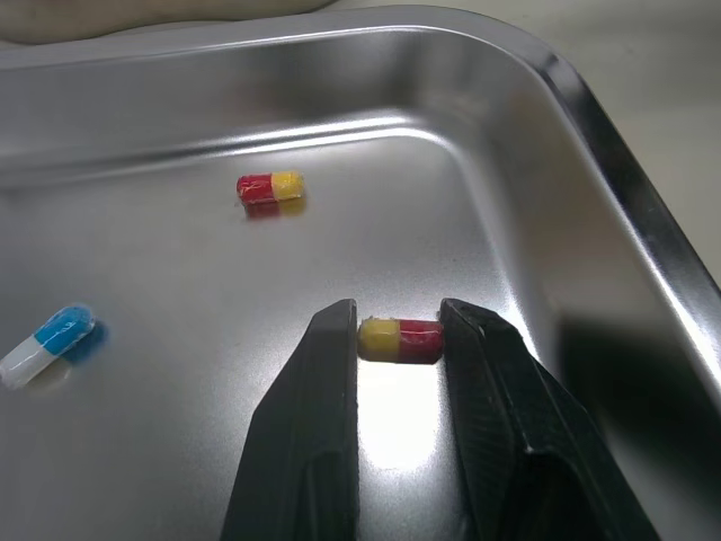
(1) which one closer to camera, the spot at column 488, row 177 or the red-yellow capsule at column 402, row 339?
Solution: red-yellow capsule at column 402, row 339
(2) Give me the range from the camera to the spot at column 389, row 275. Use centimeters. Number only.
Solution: 11.4
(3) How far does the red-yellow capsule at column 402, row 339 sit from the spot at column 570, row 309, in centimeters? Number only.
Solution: 3.7
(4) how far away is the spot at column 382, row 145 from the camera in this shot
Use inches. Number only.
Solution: 5.3
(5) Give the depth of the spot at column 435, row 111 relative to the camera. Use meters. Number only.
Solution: 0.131
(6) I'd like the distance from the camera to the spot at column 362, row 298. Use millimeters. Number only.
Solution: 111
